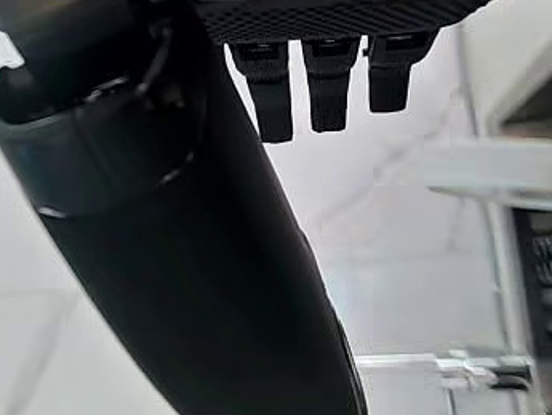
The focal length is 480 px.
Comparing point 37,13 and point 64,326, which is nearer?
point 37,13

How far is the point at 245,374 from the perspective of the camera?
3.06 inches

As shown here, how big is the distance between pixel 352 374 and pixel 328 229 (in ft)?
2.094

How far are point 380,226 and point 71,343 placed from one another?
19.70 inches

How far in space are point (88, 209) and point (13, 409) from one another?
85.9cm

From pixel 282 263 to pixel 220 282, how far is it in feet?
0.034

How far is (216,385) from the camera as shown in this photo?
3.07 inches

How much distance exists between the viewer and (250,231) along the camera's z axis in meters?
0.071

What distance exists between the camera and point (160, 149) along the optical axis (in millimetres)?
60

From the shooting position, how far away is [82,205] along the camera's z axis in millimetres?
62

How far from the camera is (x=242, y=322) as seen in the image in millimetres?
74

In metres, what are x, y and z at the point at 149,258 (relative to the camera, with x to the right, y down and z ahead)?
(-0.018, 0.007, 0.067)

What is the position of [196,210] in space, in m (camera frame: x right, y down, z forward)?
(-0.011, 0.000, 0.066)

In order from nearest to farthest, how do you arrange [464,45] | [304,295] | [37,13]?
[37,13]
[304,295]
[464,45]

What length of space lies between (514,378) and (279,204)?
585 millimetres

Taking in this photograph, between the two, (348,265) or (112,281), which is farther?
(348,265)

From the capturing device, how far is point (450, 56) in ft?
2.236

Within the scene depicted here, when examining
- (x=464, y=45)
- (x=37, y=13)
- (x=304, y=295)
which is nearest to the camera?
(x=37, y=13)

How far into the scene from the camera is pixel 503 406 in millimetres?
673

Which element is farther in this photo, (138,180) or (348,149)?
(348,149)

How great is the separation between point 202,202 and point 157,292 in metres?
0.015

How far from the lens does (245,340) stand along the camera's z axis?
0.075 meters

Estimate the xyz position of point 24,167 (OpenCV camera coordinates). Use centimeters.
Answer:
(-3.2, -0.5, 6.0)
